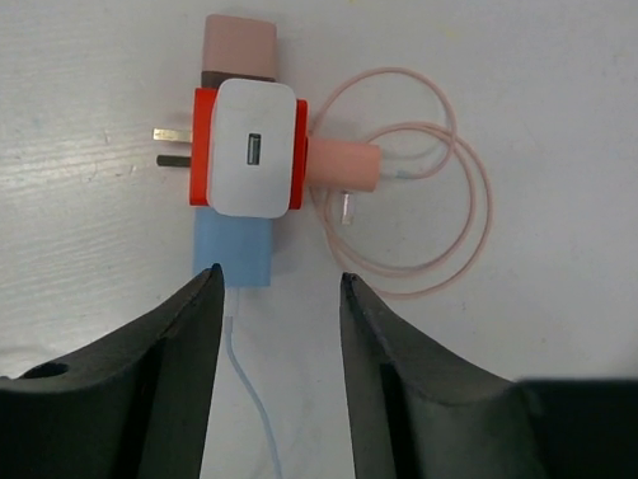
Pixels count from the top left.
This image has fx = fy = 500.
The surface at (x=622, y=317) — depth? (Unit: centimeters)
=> Approximately 39.9 centimeters.
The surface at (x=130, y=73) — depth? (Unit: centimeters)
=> Approximately 28.7 centimeters.
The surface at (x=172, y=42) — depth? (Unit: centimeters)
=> Approximately 29.1 centimeters.
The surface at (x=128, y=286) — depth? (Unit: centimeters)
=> Approximately 30.1 centimeters.
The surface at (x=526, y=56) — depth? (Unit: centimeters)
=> Approximately 35.3 centimeters.
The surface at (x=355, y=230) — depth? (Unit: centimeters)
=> Approximately 33.5 centimeters.
